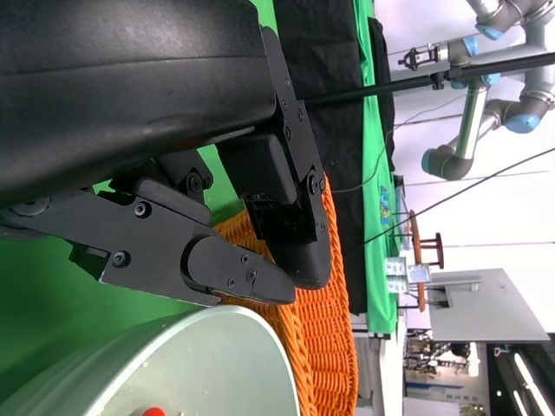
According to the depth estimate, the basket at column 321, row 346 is 43.3 centimetres from the camera.
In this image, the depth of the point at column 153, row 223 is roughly 8.9 centimetres.
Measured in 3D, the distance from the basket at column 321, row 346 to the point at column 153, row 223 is 39.3 centimetres.
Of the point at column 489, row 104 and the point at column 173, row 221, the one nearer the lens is the point at column 173, row 221.
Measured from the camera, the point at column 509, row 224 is 178.8 centimetres away.
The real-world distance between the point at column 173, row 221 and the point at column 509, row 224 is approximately 209.9 centimetres.
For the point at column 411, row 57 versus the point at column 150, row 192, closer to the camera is the point at column 150, row 192.
